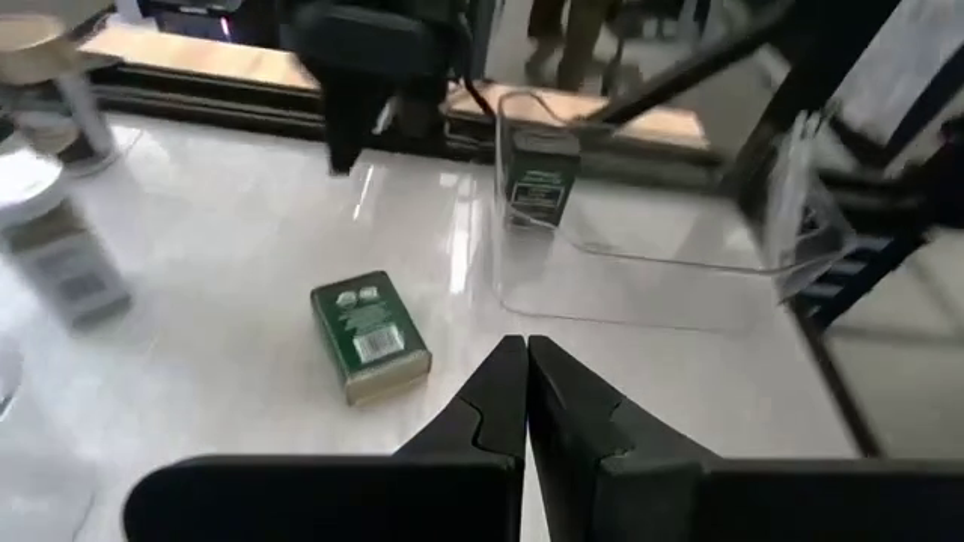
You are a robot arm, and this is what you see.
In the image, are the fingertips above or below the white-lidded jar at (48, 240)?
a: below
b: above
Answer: a
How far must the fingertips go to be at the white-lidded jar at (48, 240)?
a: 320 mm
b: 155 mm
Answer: a
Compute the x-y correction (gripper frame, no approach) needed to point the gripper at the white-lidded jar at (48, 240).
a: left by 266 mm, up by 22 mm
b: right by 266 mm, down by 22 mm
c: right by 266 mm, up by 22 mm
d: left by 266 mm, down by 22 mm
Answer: d
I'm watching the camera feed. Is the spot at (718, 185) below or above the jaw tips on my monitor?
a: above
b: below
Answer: a
